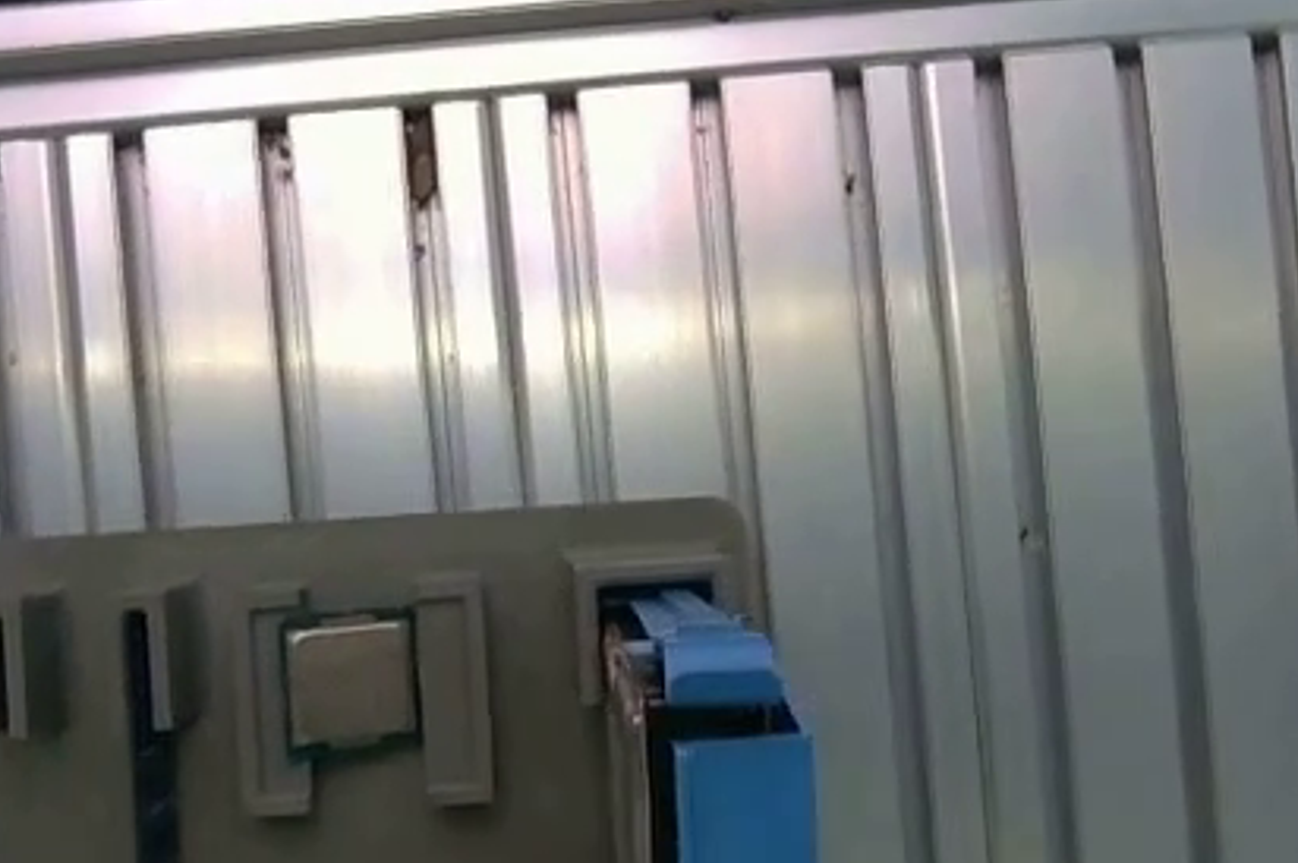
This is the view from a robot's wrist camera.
Operator: How wide is the square metal-capped processor chip from the gripper's point of view (mm)?
Robot: 32 mm
Operator: How far back from the lens is the square metal-capped processor chip (mm)?
Robot: 325 mm
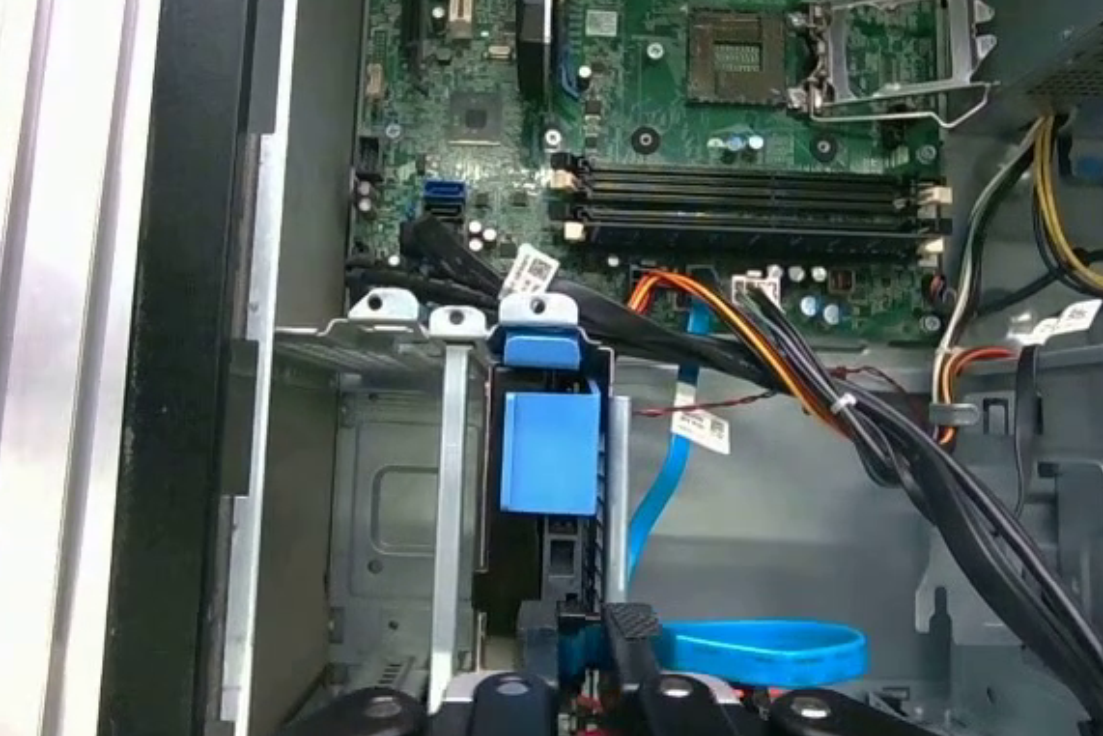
Operator: How far back from the lens is the square metal-capped processor chip located at (x=738, y=68) (mm)?
Robot: 327 mm
